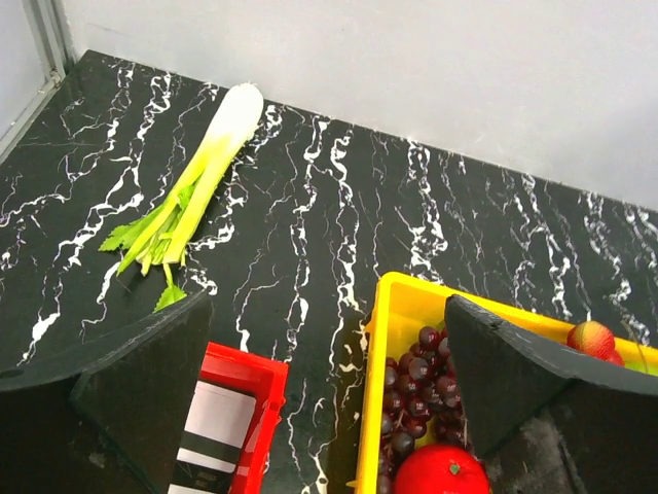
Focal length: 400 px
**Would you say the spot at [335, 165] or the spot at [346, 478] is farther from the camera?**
the spot at [335, 165]

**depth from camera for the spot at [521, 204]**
about 66 cm

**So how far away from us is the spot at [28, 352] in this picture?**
about 34 cm

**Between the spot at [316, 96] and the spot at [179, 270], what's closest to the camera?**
the spot at [179, 270]

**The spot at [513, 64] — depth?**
about 55 cm

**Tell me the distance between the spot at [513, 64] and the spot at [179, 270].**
about 51 cm

